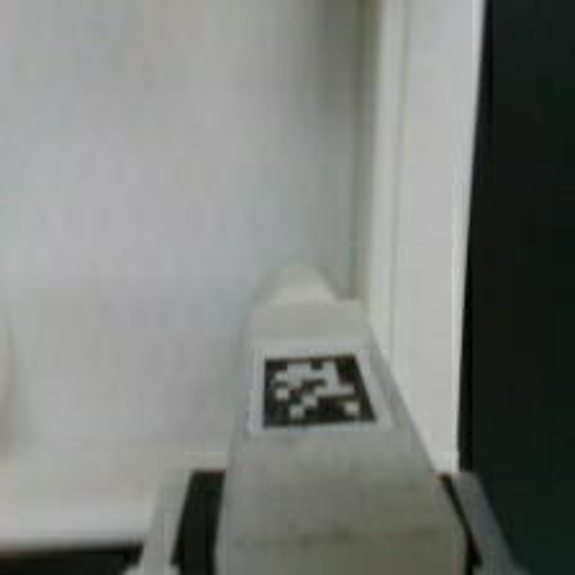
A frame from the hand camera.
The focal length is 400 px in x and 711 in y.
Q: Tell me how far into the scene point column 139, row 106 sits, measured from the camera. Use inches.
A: Approximately 5.2 inches
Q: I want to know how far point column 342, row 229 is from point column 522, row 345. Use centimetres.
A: Approximately 7.1 centimetres
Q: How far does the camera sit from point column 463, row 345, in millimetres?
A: Approximately 146 millimetres
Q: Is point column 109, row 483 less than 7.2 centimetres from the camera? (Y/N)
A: N
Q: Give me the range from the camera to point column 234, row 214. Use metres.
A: Approximately 0.137 metres
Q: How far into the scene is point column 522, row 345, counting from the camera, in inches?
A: Approximately 5.8 inches
